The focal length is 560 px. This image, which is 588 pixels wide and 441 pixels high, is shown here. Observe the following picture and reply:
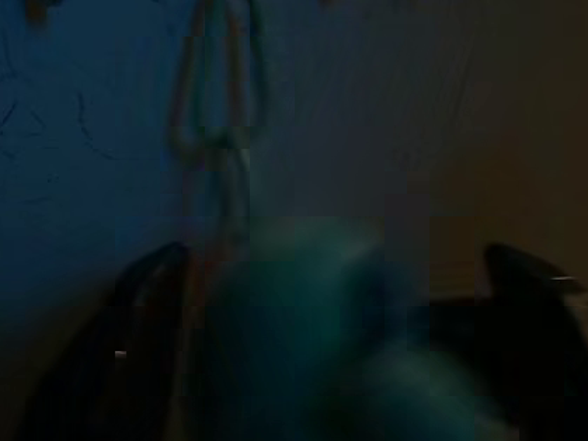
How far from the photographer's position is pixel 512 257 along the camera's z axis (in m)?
0.11

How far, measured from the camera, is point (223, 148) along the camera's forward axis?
0.14m

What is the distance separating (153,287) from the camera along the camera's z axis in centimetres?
9.1

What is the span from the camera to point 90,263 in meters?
0.13

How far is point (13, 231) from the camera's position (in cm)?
11.5

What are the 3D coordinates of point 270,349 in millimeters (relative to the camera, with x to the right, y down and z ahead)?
(-4, 20, 90)

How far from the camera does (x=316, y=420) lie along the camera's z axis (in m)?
0.09

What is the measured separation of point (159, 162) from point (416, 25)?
9.9 cm

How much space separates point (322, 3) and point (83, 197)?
79 millimetres

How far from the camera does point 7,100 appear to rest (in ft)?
0.35

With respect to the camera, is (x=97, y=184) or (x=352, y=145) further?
(x=352, y=145)

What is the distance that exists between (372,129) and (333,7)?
0.04 m

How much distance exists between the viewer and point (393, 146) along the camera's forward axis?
19.2 cm

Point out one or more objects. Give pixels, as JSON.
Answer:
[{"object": "blurred plush", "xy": [336, 391]}]

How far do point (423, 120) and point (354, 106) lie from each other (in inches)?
1.54

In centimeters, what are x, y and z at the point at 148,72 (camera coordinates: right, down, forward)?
(-3.2, -3.3, 12.2)

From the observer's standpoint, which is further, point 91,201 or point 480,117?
point 480,117
